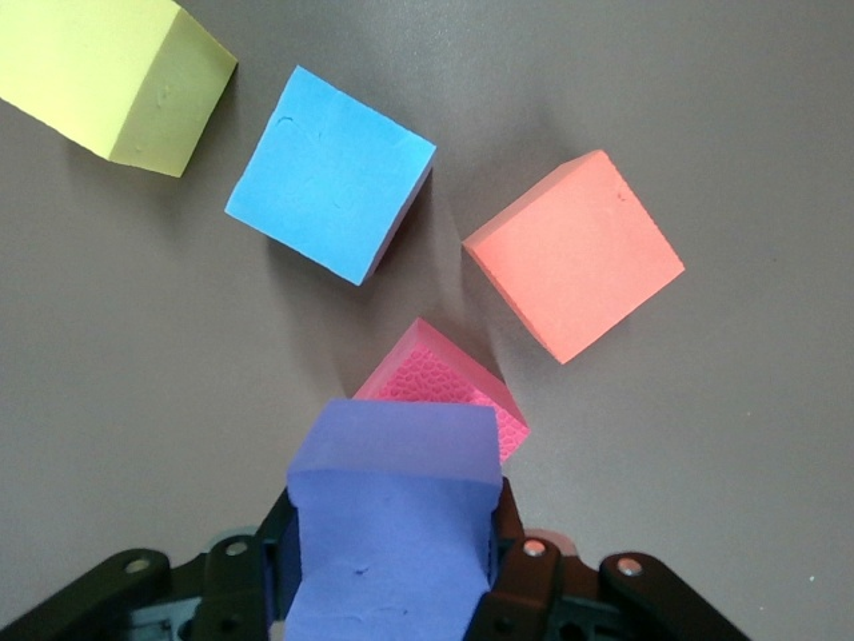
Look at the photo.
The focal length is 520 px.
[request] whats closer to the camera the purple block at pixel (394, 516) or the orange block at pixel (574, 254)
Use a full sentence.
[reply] Of the two, the purple block at pixel (394, 516) and the orange block at pixel (574, 254), the one nearest the camera is the purple block.
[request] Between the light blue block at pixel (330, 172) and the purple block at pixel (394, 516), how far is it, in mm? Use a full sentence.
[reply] A string stretched from the purple block at pixel (394, 516) to the light blue block at pixel (330, 172) would measure 126 millimetres.
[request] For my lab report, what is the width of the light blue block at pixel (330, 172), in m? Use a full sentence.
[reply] To fit around the light blue block at pixel (330, 172), the fingers should spread 0.060 metres.
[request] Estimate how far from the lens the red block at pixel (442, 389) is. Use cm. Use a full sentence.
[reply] Measured from the camera, the red block at pixel (442, 389) is 20.8 centimetres away.
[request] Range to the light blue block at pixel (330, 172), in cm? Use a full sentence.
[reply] From the lens, the light blue block at pixel (330, 172) is about 19.5 centimetres away.
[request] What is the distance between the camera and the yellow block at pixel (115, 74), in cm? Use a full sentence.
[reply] Relative to the camera, the yellow block at pixel (115, 74) sits at a depth of 18.6 centimetres.
